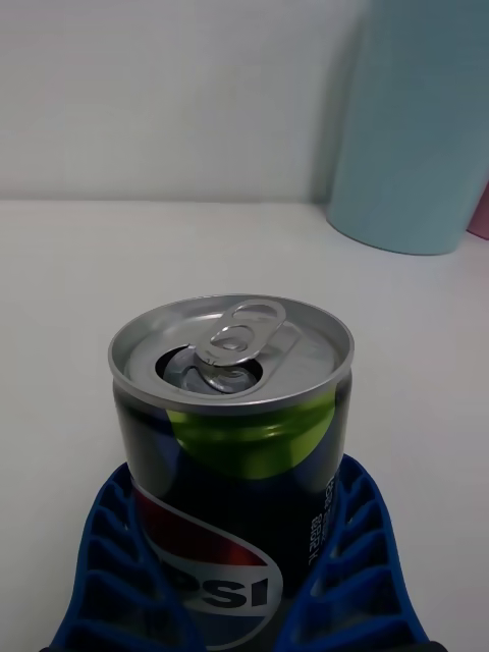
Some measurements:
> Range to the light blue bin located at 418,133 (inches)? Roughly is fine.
14
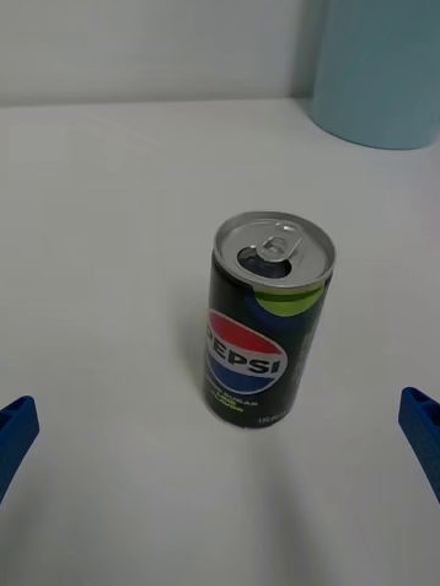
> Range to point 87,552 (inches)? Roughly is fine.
8
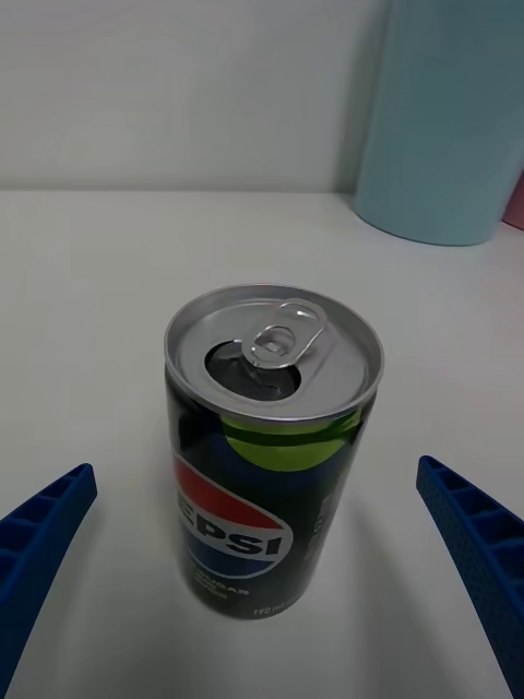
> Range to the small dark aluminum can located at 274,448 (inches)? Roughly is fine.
4
